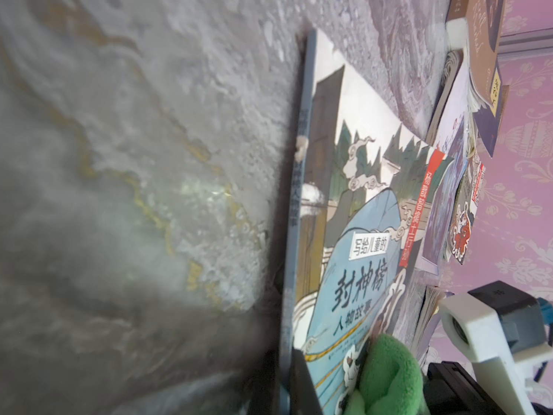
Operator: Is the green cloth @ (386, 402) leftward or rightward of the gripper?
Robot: right
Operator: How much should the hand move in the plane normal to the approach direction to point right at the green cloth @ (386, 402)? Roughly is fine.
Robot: 0.07 meters right and 0.08 meters down
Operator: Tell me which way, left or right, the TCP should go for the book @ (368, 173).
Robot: right
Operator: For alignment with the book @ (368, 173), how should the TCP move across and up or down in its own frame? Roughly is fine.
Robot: 0.04 meters right and 0.05 meters up
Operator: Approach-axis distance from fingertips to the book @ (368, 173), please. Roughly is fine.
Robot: 0.06 meters
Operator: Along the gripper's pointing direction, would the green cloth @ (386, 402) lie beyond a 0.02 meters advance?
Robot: yep
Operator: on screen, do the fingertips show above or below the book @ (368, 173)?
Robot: below
